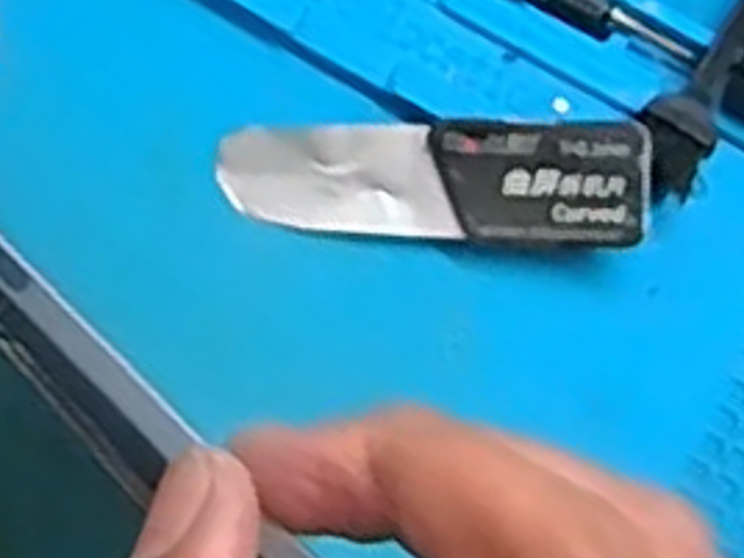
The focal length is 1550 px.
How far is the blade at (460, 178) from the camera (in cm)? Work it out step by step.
Edge pixels: (217, 183), (650, 183)
Real span ≈ 11.5 cm
Span in the image = 650 - 217 = 433 px
Depth = focal length * real span / span in the image = 1550 * 11.5 / 433 = 41.2 cm
